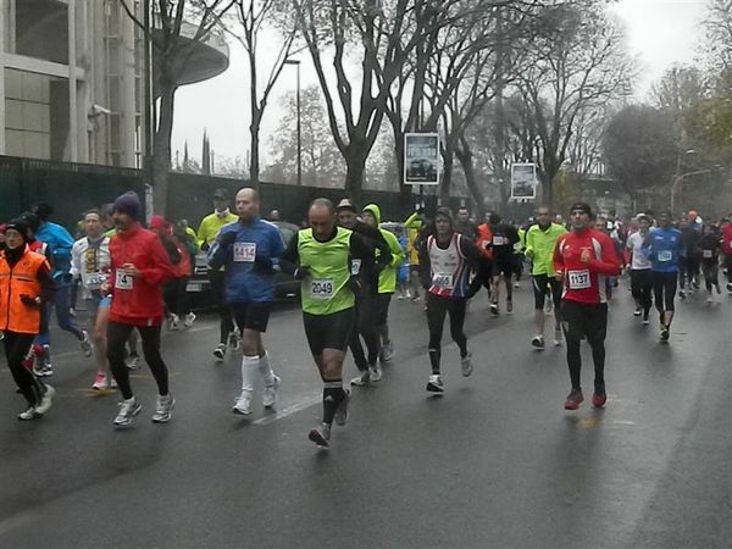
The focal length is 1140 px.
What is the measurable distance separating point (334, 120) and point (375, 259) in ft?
75.6

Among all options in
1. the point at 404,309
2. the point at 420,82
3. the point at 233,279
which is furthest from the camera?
the point at 420,82

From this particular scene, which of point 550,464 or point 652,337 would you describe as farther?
point 652,337

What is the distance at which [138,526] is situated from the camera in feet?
19.7

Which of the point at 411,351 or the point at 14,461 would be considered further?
the point at 411,351

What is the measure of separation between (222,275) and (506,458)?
10.3ft

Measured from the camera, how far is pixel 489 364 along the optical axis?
12.9 metres

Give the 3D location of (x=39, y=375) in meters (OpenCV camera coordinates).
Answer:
(-3.28, 1.01, 11.52)

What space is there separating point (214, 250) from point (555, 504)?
397 cm

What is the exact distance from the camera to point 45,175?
75.6 ft

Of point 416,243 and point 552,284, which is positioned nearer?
point 416,243

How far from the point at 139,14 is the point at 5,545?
3627cm

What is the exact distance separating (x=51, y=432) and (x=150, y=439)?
0.87 metres

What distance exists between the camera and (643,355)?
1367cm

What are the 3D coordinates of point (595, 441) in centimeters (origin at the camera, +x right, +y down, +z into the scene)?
(168, 122, 838)

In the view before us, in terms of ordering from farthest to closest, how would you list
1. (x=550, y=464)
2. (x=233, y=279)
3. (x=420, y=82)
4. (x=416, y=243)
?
(x=420, y=82), (x=416, y=243), (x=233, y=279), (x=550, y=464)

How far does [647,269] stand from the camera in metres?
16.9

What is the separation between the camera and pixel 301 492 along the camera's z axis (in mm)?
6758

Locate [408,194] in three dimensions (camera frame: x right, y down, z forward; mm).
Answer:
(1562, -2965, 42469)

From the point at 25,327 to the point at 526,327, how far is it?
983 centimetres

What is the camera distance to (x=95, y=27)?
1516 inches

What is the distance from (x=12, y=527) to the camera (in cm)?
601

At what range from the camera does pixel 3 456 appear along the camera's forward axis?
774cm
